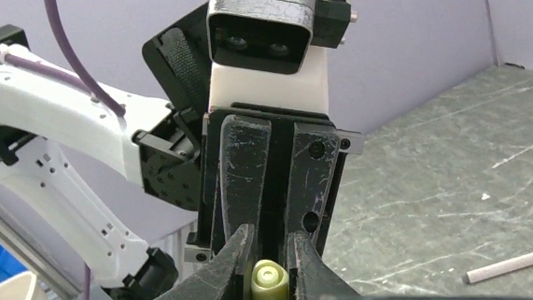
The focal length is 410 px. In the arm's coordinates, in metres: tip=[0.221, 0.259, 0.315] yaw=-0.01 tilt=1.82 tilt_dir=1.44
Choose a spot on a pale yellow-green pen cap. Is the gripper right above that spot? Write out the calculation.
Pale yellow-green pen cap: pixel (271, 276)
Going straight down, the gripper lands: below the image
Offset right in the image ≈ 0.002 m
Offset up in the image ≈ -0.025 m, ignoring height (the point only appears above the landing spot because of the viewpoint)
Image right, in the arm's axes = (cos(yaw), sin(yaw)) = (cos(-0.01), sin(-0.01)) = (1.000, -0.010)
Image up, in the arm's axes = (-sin(yaw), cos(yaw)) = (0.010, 1.000)
Move = offset right × image right + offset up × image up = 0.002 × (1.000, -0.010) + (-0.025) × (0.010, 1.000) = (0.002, -0.025) m
New position = tip + move = (0.221, 0.259) + (0.002, -0.025) = (0.223, 0.234) m
Length of the move = √(0.002² + (-0.025)²) = 0.025 m
Lined up (within 0.02 m)? 0.025 ≥ 0.02, so no
